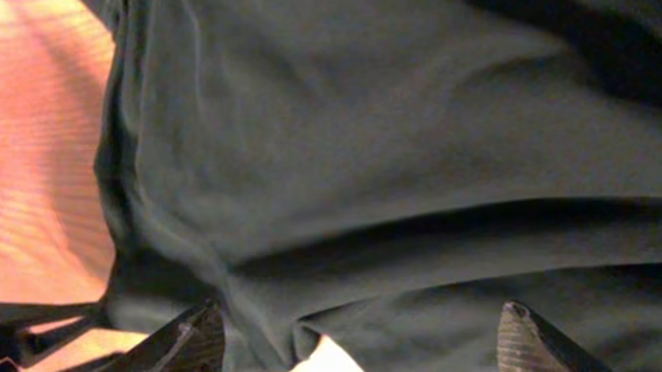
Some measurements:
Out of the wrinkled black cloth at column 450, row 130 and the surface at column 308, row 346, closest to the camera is the wrinkled black cloth at column 450, row 130.
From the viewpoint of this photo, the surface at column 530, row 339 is seventy-seven millimetres away.
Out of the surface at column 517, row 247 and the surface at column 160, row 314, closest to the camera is the surface at column 517, row 247.
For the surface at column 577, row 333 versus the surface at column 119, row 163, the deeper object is the surface at column 119, row 163.
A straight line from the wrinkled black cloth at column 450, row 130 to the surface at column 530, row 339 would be one hundred thirty-three millimetres long.
